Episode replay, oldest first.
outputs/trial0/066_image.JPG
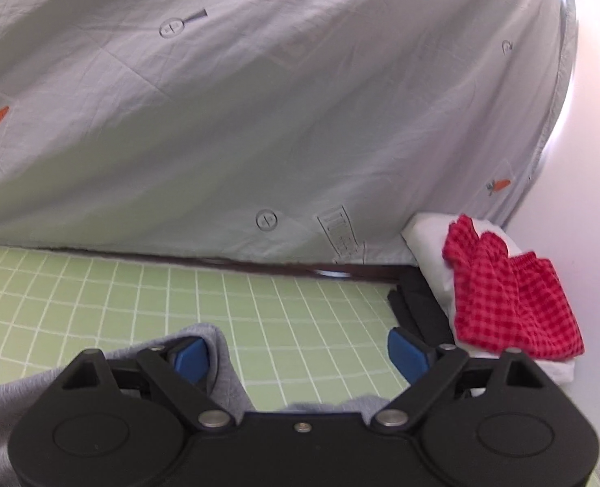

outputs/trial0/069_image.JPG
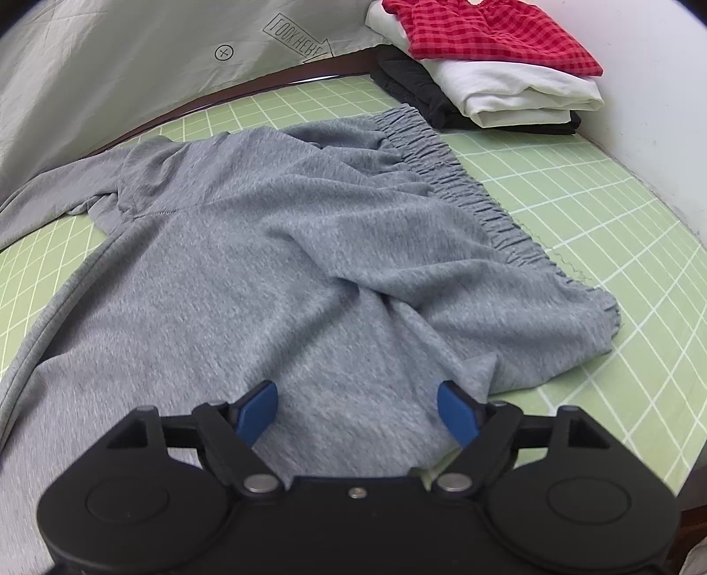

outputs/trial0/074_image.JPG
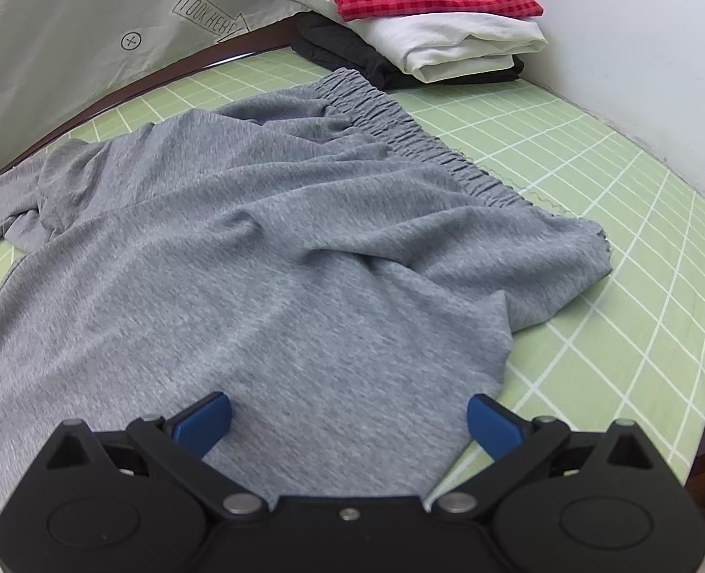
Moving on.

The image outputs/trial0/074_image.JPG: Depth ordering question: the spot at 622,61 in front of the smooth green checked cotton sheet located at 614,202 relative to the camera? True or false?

false

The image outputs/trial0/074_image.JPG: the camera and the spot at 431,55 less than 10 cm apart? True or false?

false

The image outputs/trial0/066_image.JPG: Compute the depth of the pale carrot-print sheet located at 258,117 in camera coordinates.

31.7 cm

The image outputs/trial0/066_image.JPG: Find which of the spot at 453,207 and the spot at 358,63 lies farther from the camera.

the spot at 453,207

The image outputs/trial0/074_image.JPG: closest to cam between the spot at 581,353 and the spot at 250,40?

the spot at 581,353

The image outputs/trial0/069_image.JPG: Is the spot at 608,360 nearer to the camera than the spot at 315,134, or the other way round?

the spot at 608,360

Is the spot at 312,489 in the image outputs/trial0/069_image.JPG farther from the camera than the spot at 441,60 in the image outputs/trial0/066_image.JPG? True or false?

false

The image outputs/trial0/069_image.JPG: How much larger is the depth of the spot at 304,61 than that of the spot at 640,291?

21.8 cm

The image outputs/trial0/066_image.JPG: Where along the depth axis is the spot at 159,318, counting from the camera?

30.8 cm

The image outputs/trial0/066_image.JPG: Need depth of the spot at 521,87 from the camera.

35.9 cm

